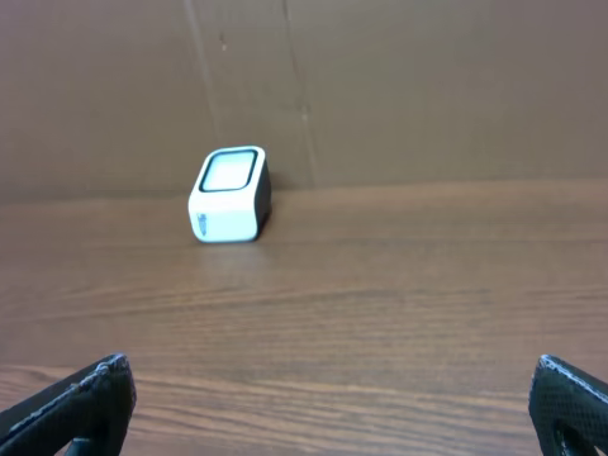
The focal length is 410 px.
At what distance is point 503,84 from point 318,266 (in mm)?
346

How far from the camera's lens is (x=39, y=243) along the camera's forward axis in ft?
2.108

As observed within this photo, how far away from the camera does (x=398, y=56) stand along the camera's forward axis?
1.786 ft

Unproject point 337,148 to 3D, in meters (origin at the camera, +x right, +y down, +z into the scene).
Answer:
(0.052, -0.122, 0.629)

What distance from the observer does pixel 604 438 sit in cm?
6.7

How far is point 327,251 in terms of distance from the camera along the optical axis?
48.9cm

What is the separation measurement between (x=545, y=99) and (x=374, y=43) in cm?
23.9

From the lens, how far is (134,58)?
2.115 feet

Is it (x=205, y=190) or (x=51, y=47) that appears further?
(x=51, y=47)

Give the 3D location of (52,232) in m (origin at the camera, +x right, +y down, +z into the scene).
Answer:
(-0.398, 0.007, 0.674)

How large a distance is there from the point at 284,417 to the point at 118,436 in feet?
0.758

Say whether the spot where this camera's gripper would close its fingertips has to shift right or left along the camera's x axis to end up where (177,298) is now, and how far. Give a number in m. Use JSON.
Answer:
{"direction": "left", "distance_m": 0.142}

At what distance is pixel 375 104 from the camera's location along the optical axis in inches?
22.95

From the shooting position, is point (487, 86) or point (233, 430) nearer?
point (233, 430)

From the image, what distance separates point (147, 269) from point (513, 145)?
519 mm

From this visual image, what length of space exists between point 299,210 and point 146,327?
10.41 inches

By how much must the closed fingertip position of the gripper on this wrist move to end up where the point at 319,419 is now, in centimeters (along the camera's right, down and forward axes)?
(0.6, 10.3, 19.9)

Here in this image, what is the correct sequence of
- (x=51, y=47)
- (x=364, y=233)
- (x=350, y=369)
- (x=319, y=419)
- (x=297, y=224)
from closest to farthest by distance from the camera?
1. (x=319, y=419)
2. (x=350, y=369)
3. (x=364, y=233)
4. (x=297, y=224)
5. (x=51, y=47)

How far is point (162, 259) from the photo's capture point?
540mm

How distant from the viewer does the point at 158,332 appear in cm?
41.2

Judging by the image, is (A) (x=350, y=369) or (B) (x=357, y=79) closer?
(A) (x=350, y=369)

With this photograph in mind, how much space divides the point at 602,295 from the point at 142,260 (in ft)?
1.688

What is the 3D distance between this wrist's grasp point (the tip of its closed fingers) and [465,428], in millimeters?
225

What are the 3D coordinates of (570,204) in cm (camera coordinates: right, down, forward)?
(33.2, -2.9, 48.9)

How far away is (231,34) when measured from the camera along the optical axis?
58.9cm

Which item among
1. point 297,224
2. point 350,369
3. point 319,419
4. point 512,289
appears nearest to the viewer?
point 319,419

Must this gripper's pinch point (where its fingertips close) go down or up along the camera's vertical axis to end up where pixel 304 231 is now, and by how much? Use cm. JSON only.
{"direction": "up", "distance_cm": 3.0}
